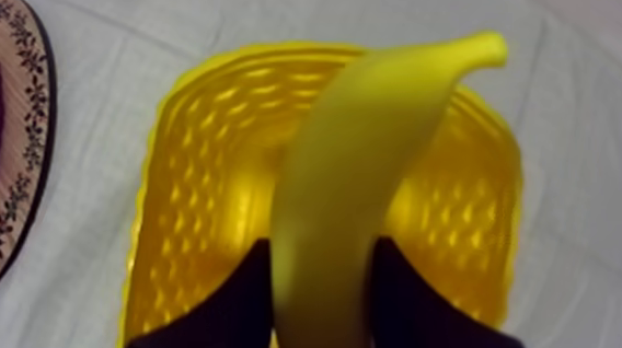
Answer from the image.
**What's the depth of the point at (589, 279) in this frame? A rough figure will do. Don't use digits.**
Twenty-eight centimetres.

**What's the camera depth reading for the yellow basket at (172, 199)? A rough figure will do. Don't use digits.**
Twenty centimetres.

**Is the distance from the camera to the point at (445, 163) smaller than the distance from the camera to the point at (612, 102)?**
Yes.

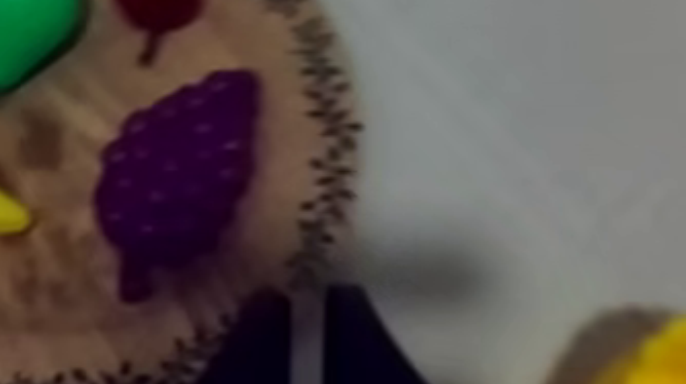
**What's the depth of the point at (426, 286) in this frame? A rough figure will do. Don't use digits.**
Thirty-nine centimetres.

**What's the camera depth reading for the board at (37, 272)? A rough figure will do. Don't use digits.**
Thirty-seven centimetres.

